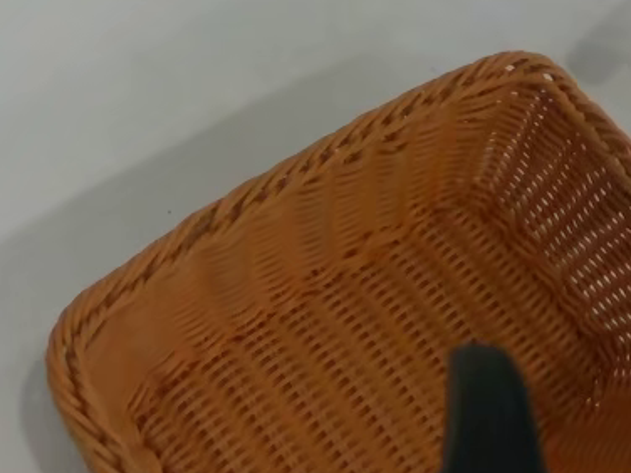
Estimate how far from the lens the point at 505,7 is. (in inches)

about 25.5 in

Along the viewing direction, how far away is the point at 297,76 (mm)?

about 590 mm

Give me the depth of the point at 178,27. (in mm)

about 582 mm

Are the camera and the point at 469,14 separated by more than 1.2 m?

nope

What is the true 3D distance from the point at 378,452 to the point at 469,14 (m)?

about 0.290 m

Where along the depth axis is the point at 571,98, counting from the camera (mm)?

about 508 mm

